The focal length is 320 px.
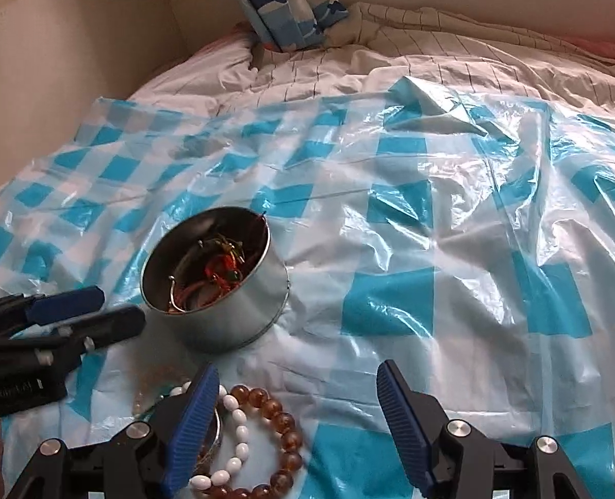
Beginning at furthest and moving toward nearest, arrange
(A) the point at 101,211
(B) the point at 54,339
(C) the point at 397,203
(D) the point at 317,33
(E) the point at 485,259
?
(D) the point at 317,33, (A) the point at 101,211, (C) the point at 397,203, (E) the point at 485,259, (B) the point at 54,339

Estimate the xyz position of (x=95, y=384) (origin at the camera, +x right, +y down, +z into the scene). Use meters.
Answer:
(-0.151, 0.091, 0.173)

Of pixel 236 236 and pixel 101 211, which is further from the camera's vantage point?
pixel 101 211

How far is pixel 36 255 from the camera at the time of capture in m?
0.30

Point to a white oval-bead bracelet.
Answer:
[226, 451]

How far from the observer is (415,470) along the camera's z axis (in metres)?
0.07

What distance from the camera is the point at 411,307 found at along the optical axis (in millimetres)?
180

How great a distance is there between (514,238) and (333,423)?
16.2 centimetres

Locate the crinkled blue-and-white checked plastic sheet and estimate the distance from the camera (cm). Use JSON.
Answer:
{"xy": [476, 264], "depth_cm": 18.7}

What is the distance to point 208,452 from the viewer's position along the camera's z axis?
0.14 meters

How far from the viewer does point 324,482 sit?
0.406ft

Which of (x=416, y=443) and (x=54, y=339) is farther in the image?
(x=54, y=339)

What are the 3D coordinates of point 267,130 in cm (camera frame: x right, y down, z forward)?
(-6.0, -18.8, 47.0)

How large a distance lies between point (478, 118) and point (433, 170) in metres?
0.16

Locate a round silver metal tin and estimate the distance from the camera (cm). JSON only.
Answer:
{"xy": [214, 286], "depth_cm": 21.9}

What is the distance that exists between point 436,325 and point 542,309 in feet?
0.22

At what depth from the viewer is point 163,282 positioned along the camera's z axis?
8.53 inches

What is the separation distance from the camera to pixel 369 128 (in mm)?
396

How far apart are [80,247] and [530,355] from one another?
46.8 cm

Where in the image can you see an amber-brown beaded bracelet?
(271,451)

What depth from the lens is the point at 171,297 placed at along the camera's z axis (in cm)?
21.2
